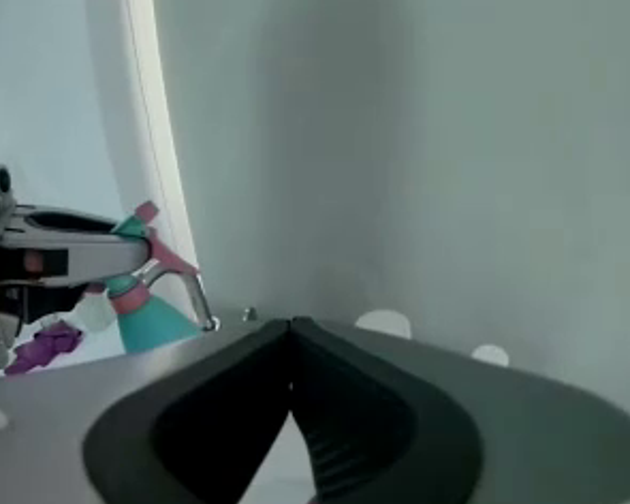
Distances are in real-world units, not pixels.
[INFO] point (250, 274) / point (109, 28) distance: 62 cm
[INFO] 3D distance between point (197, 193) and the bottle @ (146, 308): 51 cm
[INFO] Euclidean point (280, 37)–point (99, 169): 50 cm
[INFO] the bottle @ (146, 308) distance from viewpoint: 24 cm
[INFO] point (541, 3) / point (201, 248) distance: 81 cm
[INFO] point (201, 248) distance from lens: 78 cm
